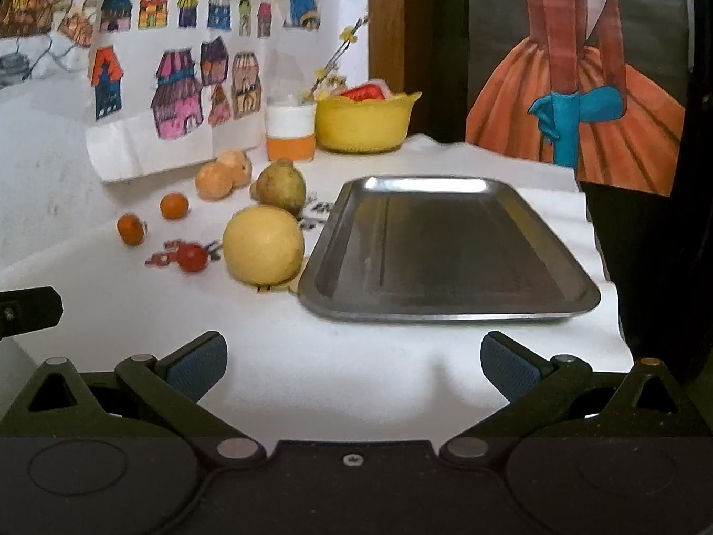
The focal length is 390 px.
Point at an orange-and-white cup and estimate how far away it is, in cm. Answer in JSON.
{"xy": [289, 121], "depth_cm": 58.2}
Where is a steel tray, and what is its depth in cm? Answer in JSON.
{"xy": [406, 249], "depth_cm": 33.3}
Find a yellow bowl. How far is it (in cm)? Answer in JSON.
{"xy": [370, 125], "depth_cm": 62.8}
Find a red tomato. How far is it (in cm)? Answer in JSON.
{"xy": [192, 258], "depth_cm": 28.7}
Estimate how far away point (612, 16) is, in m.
0.685
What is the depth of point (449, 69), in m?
0.910
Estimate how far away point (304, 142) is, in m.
0.608
